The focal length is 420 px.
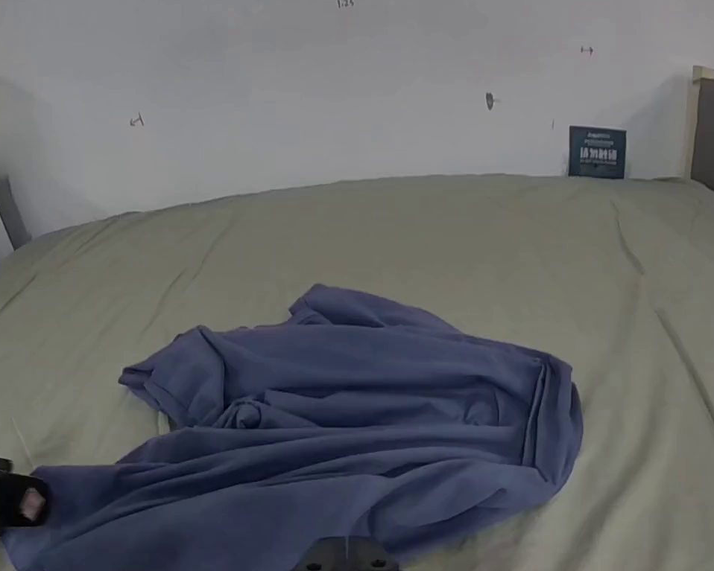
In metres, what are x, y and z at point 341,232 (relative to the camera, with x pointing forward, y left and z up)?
(0.699, 0.025, 0.088)

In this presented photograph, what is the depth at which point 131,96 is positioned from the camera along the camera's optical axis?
108.7 centimetres

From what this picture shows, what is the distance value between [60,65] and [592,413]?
158.1cm

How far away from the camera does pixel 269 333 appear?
1.185 ft

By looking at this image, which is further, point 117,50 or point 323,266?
point 117,50

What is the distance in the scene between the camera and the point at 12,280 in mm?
805

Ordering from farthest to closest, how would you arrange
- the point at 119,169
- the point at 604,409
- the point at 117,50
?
the point at 119,169 > the point at 117,50 > the point at 604,409

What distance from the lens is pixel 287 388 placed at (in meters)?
0.328

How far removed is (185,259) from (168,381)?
0.386 metres

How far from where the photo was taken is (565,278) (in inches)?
19.34

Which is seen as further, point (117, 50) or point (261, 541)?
point (117, 50)

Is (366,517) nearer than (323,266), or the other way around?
(366,517)

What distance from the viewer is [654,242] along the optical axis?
57.1 centimetres

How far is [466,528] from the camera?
0.218 meters

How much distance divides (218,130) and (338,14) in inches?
18.08

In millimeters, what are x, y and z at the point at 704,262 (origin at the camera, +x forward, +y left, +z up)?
(502, -521, 61)

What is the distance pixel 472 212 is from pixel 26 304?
0.847 m

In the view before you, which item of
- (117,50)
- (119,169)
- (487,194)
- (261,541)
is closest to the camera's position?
(261,541)

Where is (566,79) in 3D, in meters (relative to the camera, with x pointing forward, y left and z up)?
(0.986, -0.557, 0.579)

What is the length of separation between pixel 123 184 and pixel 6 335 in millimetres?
796

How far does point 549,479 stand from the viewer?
23.2 cm

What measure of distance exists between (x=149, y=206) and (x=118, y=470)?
3.902 ft

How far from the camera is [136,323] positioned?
0.506 m
